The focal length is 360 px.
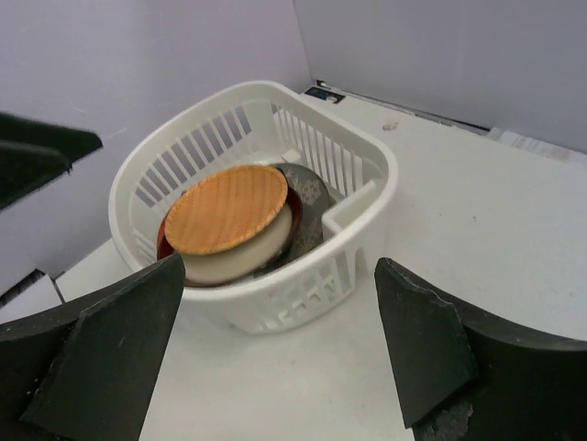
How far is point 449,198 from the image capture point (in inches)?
21.92

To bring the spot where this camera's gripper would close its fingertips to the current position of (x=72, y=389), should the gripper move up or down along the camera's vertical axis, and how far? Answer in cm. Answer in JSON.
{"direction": "down", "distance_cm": 1.8}

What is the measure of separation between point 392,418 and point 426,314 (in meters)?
0.356

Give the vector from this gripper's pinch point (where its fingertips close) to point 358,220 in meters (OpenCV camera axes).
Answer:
(0.072, -0.023, 0.216)

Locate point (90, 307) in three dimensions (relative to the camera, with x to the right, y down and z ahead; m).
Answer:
(-0.051, 0.020, 0.089)

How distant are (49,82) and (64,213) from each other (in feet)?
0.773

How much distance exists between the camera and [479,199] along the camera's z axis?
54.1 centimetres

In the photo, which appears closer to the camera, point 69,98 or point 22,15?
point 22,15

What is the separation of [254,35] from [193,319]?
1.935 feet

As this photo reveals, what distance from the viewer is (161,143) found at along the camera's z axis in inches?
23.55

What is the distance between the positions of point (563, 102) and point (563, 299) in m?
0.309

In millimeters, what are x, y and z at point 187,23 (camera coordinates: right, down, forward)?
(-196, -373, 657)

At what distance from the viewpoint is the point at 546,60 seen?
1.685 ft

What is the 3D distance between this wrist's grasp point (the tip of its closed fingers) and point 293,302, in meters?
0.270

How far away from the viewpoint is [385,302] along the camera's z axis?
0.447 ft

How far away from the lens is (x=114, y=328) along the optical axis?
0.093m

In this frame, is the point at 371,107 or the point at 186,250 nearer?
the point at 186,250

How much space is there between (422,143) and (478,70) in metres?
0.146

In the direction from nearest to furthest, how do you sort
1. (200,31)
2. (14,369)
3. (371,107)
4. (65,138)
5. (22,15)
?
1. (14,369)
2. (65,138)
3. (22,15)
4. (200,31)
5. (371,107)

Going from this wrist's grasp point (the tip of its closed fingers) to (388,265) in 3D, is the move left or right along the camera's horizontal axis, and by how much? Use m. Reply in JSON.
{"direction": "right", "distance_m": 0.042}

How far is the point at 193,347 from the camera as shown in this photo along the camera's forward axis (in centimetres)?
50.2

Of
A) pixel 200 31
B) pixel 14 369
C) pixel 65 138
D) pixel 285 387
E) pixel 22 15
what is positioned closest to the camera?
pixel 14 369

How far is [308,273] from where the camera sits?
35.7cm

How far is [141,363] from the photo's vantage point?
11.0 cm

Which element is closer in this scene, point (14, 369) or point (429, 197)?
point (14, 369)

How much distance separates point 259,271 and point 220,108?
1.128ft

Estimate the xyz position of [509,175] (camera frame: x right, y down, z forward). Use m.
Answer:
(0.338, -0.080, 0.557)
